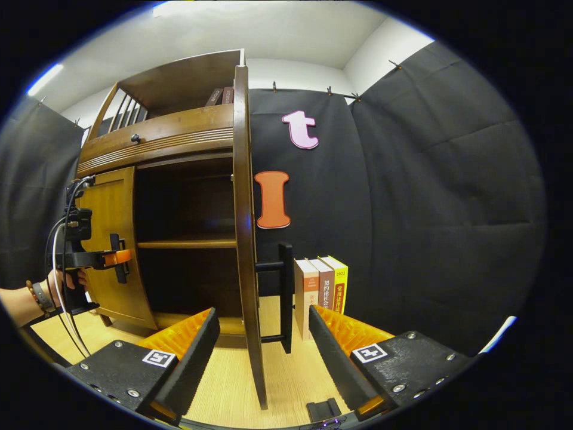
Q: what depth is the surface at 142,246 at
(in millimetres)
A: Around 383 mm
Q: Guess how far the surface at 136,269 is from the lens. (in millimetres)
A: Around 367 mm
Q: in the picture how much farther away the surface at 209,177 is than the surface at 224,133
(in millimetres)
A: Around 295 mm
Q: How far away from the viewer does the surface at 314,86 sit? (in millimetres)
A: Around 1076 mm
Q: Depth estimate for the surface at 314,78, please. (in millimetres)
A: Around 1090 mm
